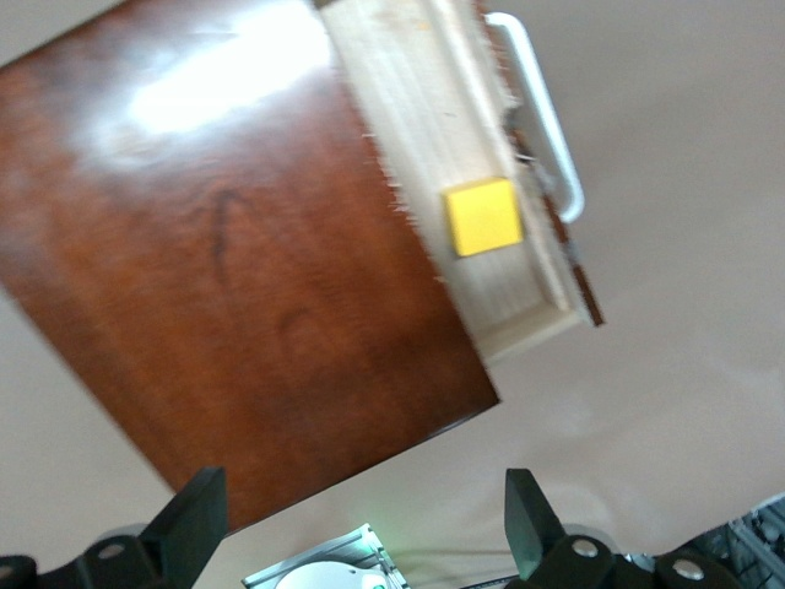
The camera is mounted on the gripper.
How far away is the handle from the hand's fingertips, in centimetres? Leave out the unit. 31.0
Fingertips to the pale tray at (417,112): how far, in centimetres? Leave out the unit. 30.1
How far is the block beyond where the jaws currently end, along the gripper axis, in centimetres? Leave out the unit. 22.7
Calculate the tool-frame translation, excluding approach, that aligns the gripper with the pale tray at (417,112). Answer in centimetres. 2.7 to the right, then 19.2 up
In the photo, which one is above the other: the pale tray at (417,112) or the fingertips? the pale tray at (417,112)
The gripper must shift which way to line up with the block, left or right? right
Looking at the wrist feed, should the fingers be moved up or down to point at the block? up
